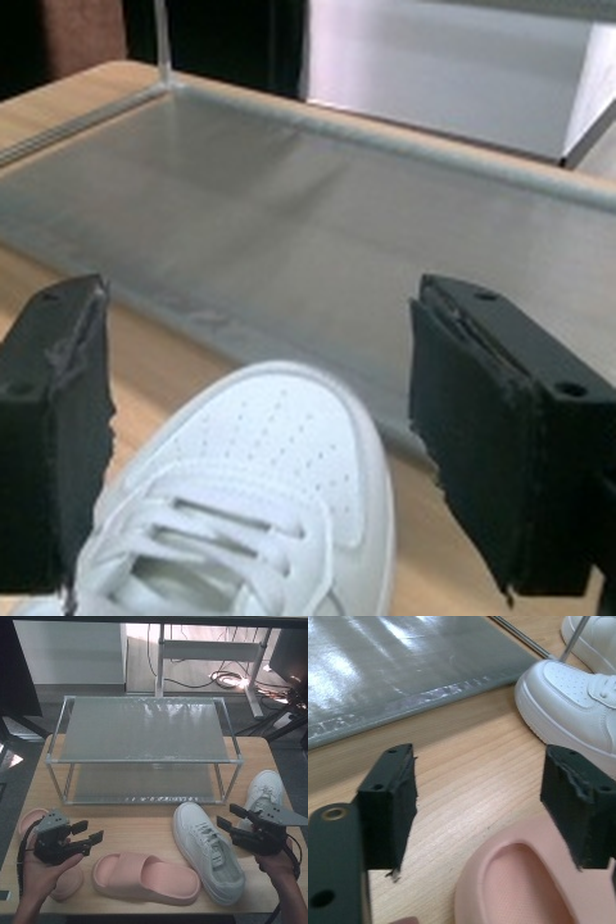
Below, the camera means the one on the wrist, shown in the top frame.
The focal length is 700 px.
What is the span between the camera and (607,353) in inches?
14.19

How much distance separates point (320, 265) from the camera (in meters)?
0.412

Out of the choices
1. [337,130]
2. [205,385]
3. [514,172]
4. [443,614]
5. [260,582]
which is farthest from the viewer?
[337,130]

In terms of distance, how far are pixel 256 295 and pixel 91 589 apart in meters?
0.240

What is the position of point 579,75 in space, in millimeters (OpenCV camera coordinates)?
(593, -519, 1648)

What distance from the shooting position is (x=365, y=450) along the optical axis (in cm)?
24.1

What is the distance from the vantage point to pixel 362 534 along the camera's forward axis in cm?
21.3

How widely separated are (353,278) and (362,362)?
69 mm

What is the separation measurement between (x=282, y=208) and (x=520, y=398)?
0.392 meters

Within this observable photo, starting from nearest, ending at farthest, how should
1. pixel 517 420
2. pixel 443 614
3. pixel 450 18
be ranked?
pixel 517 420
pixel 443 614
pixel 450 18

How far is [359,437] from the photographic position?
243 mm

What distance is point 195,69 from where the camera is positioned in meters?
1.703

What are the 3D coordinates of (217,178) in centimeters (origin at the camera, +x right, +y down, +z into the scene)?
(-6.5, -9.2, 49.3)

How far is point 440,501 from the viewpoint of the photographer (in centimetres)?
29.0

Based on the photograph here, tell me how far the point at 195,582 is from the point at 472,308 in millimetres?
108

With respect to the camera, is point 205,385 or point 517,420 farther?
point 205,385

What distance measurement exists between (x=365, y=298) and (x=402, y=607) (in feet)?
0.567

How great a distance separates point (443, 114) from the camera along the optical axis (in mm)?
1869

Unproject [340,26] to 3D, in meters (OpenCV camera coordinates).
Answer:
(0.083, -0.760, 1.907)

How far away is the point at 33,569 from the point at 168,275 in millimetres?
335

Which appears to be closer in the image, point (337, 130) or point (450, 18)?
point (337, 130)

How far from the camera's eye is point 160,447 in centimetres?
23.4

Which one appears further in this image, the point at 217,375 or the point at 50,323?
the point at 217,375
